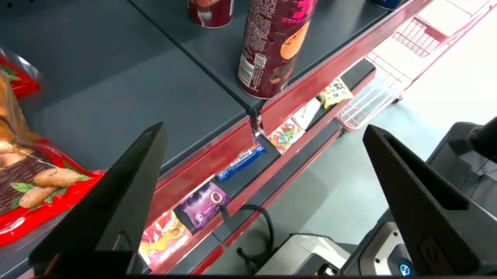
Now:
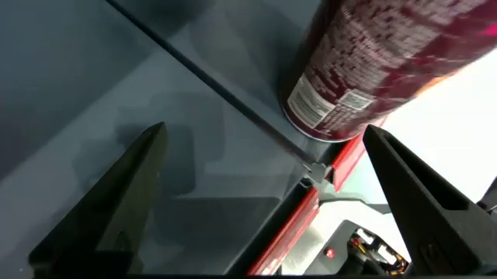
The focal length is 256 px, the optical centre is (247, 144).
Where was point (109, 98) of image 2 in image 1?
[144, 63]
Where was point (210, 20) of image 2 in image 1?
[204, 37]
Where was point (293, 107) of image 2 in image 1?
[240, 75]
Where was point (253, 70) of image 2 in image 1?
[223, 62]
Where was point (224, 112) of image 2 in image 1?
[204, 78]
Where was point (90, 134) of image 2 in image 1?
[131, 77]
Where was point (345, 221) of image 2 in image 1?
[313, 254]
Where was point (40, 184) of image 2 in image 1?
[101, 94]
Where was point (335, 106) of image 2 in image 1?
[254, 66]
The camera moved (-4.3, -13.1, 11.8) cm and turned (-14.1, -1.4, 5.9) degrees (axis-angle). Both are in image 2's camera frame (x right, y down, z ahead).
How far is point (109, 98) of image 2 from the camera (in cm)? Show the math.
Match in image 1: (144, 63)
Lens distortion: small
With the camera's turn undone = (144, 63) rotated by (14.1, 1.4, -5.9) degrees = (128, 0)
Parallax in y = 0 - 98 = -98 px
Pixels from centre = 0 - 144 = -144 px
Depth = (focal length * move down - pixels from centre * move ahead) / parallax = (256 * (-13.1) - (-144) * 11.8) / (-98) = (-3353.6 - (-1699.2)) / (-98) = -1654.4 / (-98) = 16.9 cm
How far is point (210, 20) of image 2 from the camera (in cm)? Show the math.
Match in image 1: (204, 37)
Lens distortion: small
With the camera's turn undone = (204, 37) rotated by (14.1, 1.4, -5.9) degrees = (189, -41)
Parallax in y = -41 - 20 = -61 px
Pixels from centre = -41 - 144 = -185 px
Depth = (focal length * move down - pixels from centre * move ahead) / parallax = (256 * (-13.1) - (-185) * 11.8) / (-61) = (-3353.6 - (-2183)) / (-61) = -1170.6 / (-61) = 19.2 cm
